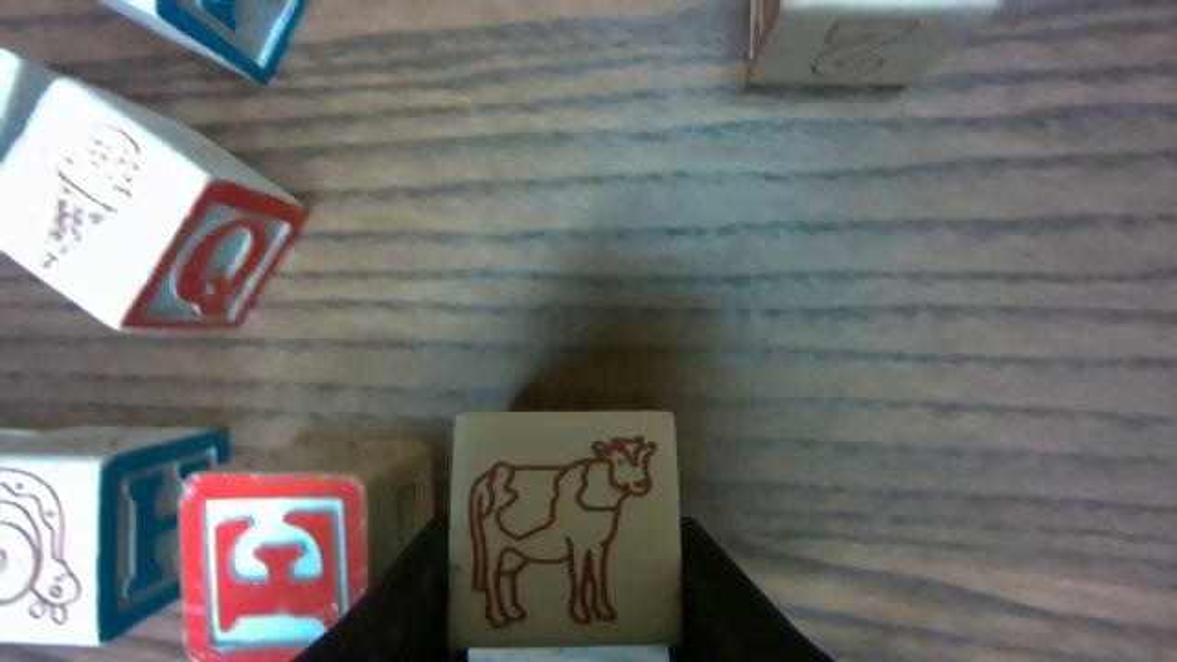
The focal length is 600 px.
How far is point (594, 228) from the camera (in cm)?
11.6
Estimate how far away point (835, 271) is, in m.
0.112
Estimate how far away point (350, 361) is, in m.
0.120
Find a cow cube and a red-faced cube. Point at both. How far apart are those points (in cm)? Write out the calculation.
Cow cube: at (565, 550), depth: about 7.6 cm
Red-faced cube: at (291, 534), depth: about 8.9 cm
Gap in the image plane: about 4.2 cm
Depth gap = 8.9 - 7.6 = 1.3 cm
Distance = sqrt(gap in the image plane^2 + depth gap^2) = sqrt(4.2^2 + 1.3^2) = 4.4 cm
